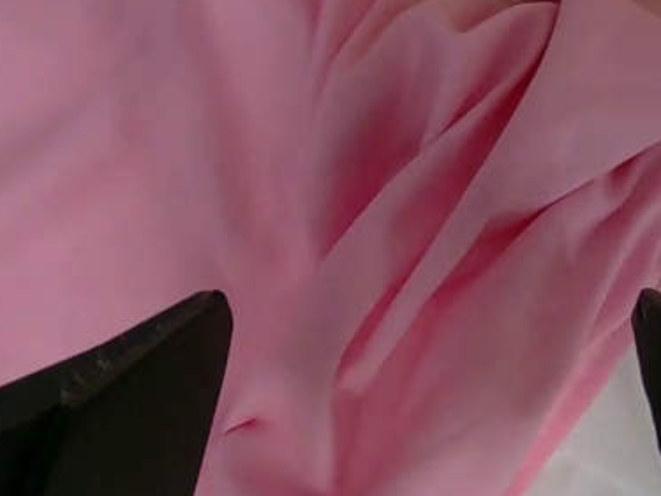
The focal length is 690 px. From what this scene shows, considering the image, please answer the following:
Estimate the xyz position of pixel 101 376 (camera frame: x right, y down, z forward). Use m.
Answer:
(-0.032, 0.018, 0.103)

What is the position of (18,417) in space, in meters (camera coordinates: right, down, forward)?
(-0.037, 0.020, 0.088)

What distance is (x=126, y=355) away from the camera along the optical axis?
4.43 inches

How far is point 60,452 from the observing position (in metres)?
0.09

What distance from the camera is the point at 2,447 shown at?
8.0cm

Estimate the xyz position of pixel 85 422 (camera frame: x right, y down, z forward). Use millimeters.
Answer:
(-32, 23, 96)

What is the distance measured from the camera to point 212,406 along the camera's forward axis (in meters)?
0.15

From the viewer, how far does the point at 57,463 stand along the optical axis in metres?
0.09

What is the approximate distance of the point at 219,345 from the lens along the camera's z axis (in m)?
0.15

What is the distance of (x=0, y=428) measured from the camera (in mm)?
84

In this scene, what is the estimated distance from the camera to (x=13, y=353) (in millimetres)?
307

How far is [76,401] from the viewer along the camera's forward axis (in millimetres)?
94
